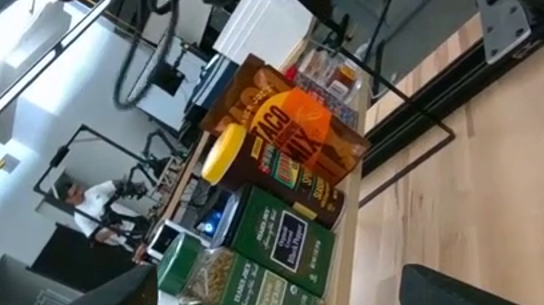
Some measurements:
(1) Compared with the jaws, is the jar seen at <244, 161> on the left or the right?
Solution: left
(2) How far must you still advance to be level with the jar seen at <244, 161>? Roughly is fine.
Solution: 21 cm
